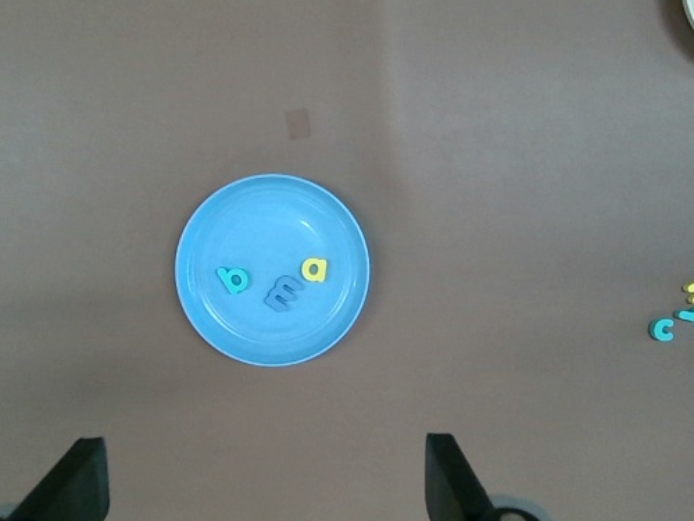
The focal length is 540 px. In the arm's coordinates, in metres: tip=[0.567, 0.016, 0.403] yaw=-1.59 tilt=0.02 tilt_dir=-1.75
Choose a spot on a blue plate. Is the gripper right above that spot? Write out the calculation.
Blue plate: pixel (272, 260)
Going straight down, the gripper lands at: (285, 266)
Offset right in the image ≈ -0.013 m
Offset up in the image ≈ 0.007 m
Image right, in the arm's axes = (cos(yaw), sin(yaw)) = (cos(-1.59), sin(-1.59)) = (-0.019, -1.000)
Image up, in the arm's axes = (-sin(yaw), cos(yaw)) = (1.000, -0.019)
Move = offset right · image right + offset up · image up = -0.013 · (-0.019, -1.000) + 0.007 · (1.000, -0.019) = (0.007, 0.013) m
Target = tip + move = (0.567, 0.016) + (0.007, 0.013) = (0.574, 0.029) m
Length of the move = √(0.007² + 0.013²) = 0.015 m
Lined up (within 0.02 m)? 0.015 < 0.02, so yes
